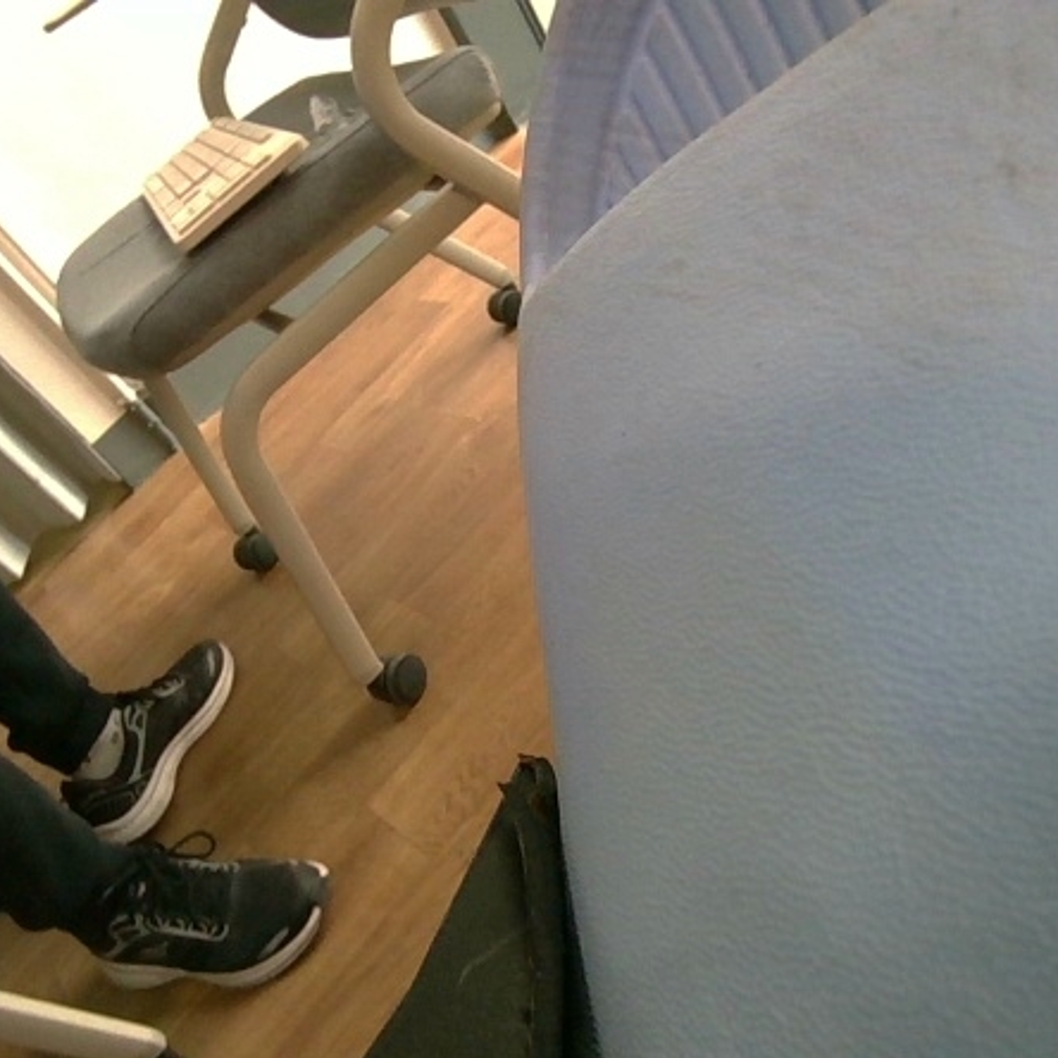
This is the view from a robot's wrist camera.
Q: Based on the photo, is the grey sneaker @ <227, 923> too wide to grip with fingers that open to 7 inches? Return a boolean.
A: false
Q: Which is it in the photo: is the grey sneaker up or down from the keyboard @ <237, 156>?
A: down
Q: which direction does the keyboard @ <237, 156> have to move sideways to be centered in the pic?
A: right
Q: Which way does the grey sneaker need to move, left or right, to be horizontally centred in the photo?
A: right
